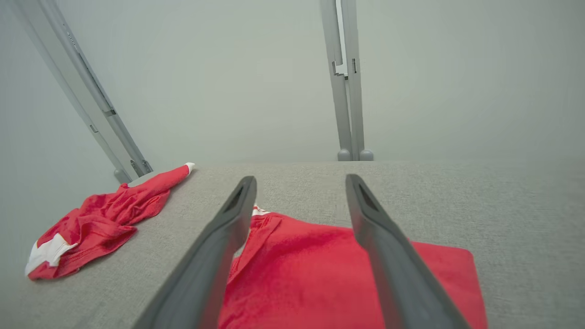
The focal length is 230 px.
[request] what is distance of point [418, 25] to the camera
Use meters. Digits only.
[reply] 0.496
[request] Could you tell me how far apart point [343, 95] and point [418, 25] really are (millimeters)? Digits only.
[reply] 231
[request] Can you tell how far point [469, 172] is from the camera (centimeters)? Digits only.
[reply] 31.8
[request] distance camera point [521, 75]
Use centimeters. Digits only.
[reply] 47.6
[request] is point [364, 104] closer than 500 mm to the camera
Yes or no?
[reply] No
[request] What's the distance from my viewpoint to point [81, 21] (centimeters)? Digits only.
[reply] 81.3
